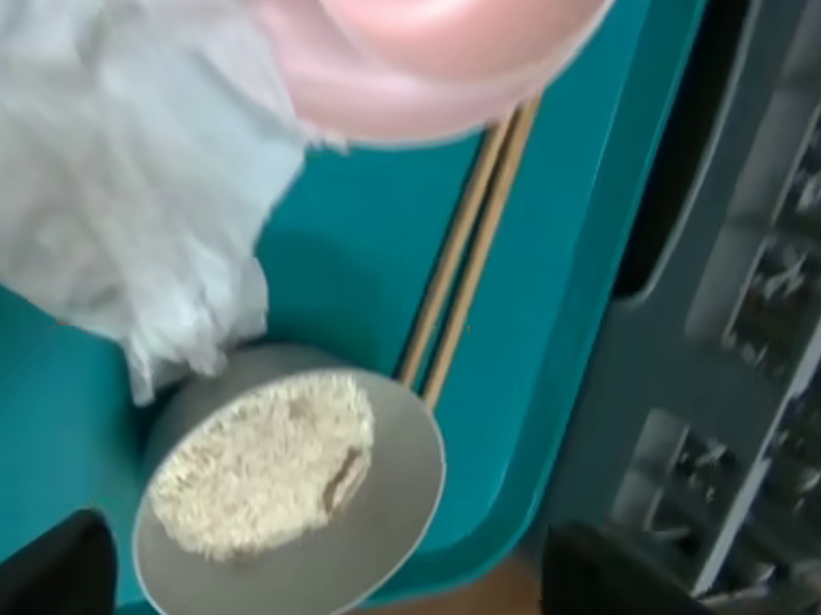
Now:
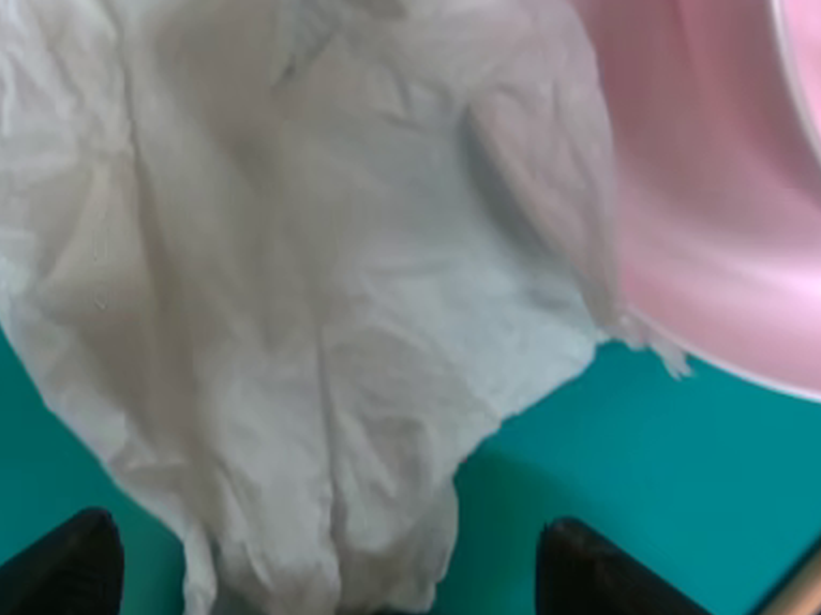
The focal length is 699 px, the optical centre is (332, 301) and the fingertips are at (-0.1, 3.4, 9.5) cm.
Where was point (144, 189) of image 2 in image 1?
[29, 141]
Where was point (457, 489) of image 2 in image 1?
[258, 257]
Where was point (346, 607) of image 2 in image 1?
[221, 343]
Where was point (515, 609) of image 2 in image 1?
[316, 315]
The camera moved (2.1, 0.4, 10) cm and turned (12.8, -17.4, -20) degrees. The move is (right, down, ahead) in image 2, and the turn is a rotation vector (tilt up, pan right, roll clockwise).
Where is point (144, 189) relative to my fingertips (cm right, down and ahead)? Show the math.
In image 1: (29, 141)
Lens distortion: small
With the camera's turn undone = (29, 141) rotated by (-12.8, 17.4, 20) degrees = (299, 254)
Parallax in x = 299 - 144 = 155 px
Pixels from centre = 299 - 332 = -33 px
Depth = (focal length * move right - pixels from centre * move ahead) / parallax = (699 * 2.1 - (-33) * 10) / 155 = (1467.9 - (-330)) / 155 = 1797.9 / 155 = 11.6 cm
Right of the camera = (x - centre x) * depth / focal length = (144 - 332) * 11.6 / 699 = -3.1 cm
Down from the camera = (y - centre y) * depth / focal length = (189 - 301) * 11.6 / 699 = -1.9 cm
Offset = (right, down, depth) - fingertips = (-3.1, -1.9, 11.6) - (-0.1, 3.4, 9.5) = (-3.0, -5.3, 2.1) cm
Is that point where the fingertips would close? no
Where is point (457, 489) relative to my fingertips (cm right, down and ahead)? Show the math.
In image 1: (258, 257)
Lens distortion: small
With the camera's turn undone = (258, 257) rotated by (-12.8, 17.4, 20) degrees = (461, 427)
Parallax in y = 427 - 489 = -62 px
Pixels from centre = 427 - 301 = 126 px
Depth = (focal length * move down - pixels from centre * move ahead) / parallax = (699 * 0.4 - 126 * 10) / (-62) = (279.6 - 1260) / (-62) = -980.4 / (-62) = 15.8 cm
Right of the camera = (x - centre x) * depth / focal length = (457 - 332) * 15.8 / 699 = 2.8 cm
Down from the camera = (y - centre y) * depth / focal length = (489 - 301) * 15.8 / 699 = 4.2 cm
Offset = (right, down, depth) - fingertips = (2.8, 4.2, 15.8) - (-0.1, 3.4, 9.5) = (2.9, 0.8, 6.3) cm
Is that point where the fingertips would close? no
